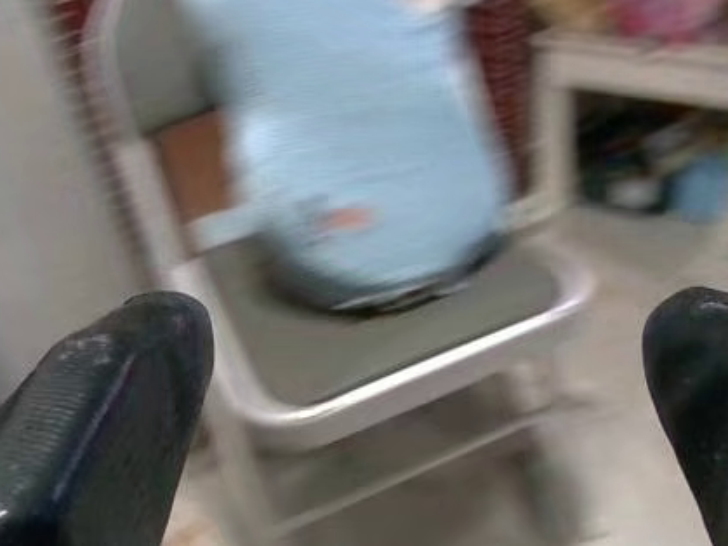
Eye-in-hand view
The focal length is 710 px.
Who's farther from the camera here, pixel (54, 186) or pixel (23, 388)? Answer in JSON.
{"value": "pixel (54, 186)"}
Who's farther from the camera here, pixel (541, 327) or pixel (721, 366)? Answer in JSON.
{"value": "pixel (541, 327)"}
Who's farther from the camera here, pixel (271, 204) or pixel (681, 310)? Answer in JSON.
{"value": "pixel (271, 204)"}
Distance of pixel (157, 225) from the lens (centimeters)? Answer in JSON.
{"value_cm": 79.5}
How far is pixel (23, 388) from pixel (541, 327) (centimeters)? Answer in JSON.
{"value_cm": 69.2}
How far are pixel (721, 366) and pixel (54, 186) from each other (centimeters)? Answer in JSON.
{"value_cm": 90.9}
